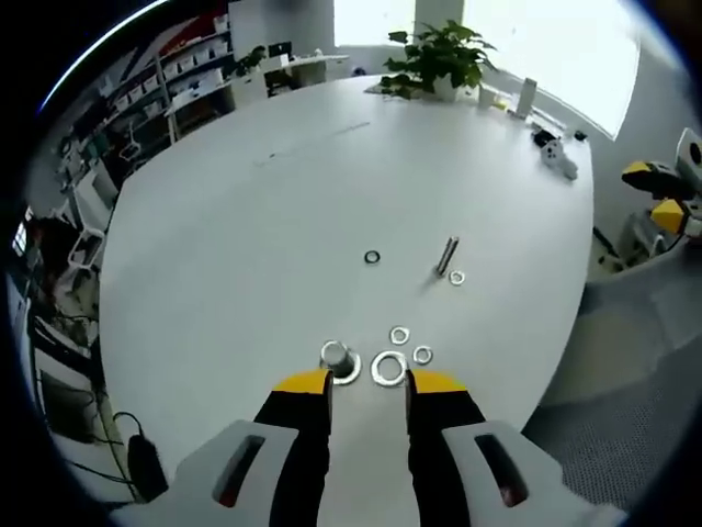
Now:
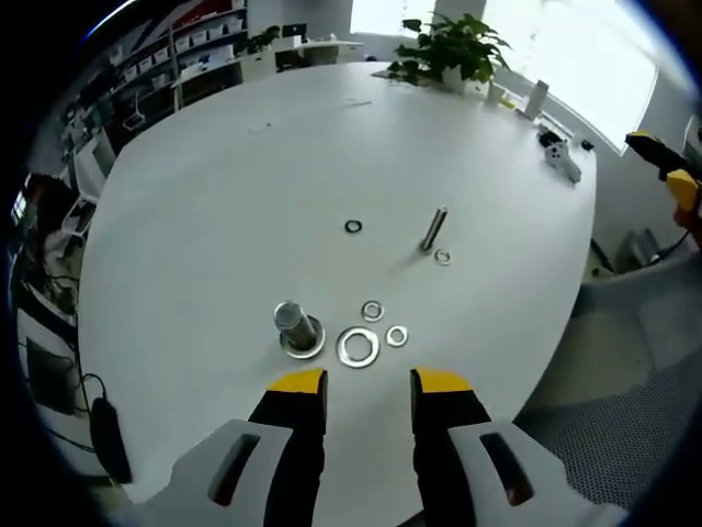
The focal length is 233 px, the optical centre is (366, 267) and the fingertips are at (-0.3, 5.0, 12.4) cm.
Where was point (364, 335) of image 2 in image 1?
[393, 357]
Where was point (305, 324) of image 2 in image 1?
[348, 357]
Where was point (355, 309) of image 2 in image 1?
[384, 334]
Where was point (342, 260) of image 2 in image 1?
[366, 291]
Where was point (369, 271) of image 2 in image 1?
[391, 299]
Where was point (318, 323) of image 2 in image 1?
[354, 351]
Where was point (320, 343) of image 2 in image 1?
[357, 368]
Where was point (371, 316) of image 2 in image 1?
[398, 340]
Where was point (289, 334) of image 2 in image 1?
[334, 367]
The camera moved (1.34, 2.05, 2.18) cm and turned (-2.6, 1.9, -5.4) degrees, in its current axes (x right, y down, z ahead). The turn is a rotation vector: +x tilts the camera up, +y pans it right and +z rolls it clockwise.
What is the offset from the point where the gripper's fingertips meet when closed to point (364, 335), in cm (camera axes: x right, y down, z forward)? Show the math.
Same point in image 1: (393, 357)
Lens distortion: too large to triangulate
Estimated depth ≈ 19.0 cm
Right of the camera ≈ -0.2 cm
Down from the camera ≈ 5.7 cm
From the fingertips = (right, down, depth) − fingertips = (-0.2, 5.7, 19.0) − (-0.3, 5.0, 12.4) = (0.1, 0.7, 6.6) cm
Is that point where the fingertips would close? no
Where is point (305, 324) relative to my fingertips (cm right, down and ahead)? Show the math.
Same point in image 1: (348, 357)
Lens distortion: small
With the camera's turn undone = (348, 357) rotated by (2.6, -1.9, 5.4) degrees = (333, 343)
Disparity in x = 333 − 305 = 28 px
Pixels from centre = 333 − 366 = -33 px
Depth = (focal length × move right − pixels from centre × move ahead) ÷ disparity = (233 × 1.34 − (-33) × 2.18) ÷ 28 = (312.22 − (-71.94)) ÷ 28 = 384.16 ÷ 28 = 13.7 cm
Right of the camera ≈ -3.8 cm
Down from the camera ≈ 3.5 cm
From the fingertips = (right, down, depth) − fingertips = (-3.8, 3.5, 13.7) − (-0.3, 5.0, 12.4) = (-3.5, -1.5, 1.3) cm
Is that point where the fingertips would close? maybe
